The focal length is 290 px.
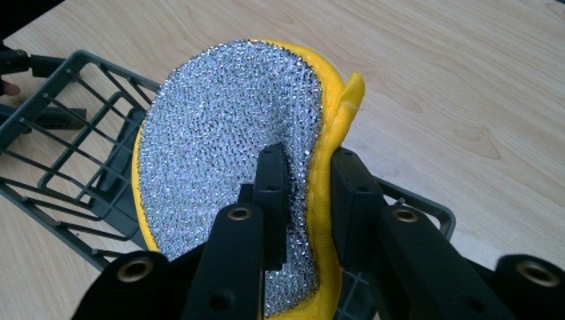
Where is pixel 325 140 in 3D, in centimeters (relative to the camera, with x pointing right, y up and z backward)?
(1.3, 0.6, -8.9)

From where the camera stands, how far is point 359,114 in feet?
0.829

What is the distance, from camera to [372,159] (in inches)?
9.22

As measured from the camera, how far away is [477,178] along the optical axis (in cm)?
21.6

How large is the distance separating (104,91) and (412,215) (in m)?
0.338

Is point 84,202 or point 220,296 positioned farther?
point 84,202

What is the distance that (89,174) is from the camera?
268 millimetres

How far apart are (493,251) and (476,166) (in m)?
0.063

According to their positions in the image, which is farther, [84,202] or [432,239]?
[84,202]

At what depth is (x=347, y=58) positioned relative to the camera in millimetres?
279

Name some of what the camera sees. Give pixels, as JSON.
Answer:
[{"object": "dark grey wire rack", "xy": [60, 134]}]

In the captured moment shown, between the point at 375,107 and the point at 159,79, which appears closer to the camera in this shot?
the point at 375,107

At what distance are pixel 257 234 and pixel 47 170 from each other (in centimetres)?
20.1

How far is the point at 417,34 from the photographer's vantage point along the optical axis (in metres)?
0.279

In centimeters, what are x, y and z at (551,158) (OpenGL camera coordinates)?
(20.0, 0.1, -21.4)

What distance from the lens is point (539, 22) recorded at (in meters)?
0.265

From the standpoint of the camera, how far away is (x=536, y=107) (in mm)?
232

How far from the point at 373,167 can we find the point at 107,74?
0.658 feet
